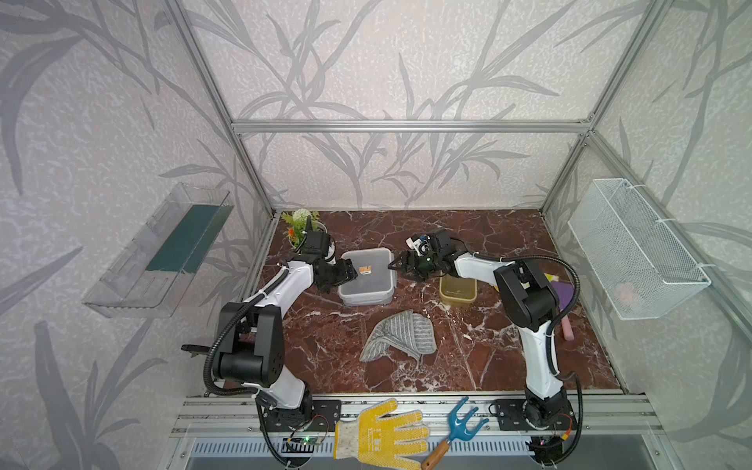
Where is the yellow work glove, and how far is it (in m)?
(375, 440), 0.711 m
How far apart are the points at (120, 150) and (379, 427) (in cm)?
85.7
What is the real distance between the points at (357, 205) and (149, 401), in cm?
88.3
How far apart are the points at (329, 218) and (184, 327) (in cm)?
61.1
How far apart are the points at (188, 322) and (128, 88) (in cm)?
58.2
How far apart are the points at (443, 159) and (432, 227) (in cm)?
27.2
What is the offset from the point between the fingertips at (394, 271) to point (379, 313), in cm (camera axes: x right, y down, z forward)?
-4.7, 13.3, -2.4
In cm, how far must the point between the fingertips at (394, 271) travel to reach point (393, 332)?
20.5
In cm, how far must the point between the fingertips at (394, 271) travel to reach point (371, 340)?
23.0
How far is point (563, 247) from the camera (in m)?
1.161
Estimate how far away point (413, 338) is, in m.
0.825
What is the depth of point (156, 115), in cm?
69.1
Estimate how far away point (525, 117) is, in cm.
96.9
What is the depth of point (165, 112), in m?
0.717
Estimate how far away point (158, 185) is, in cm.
69.8
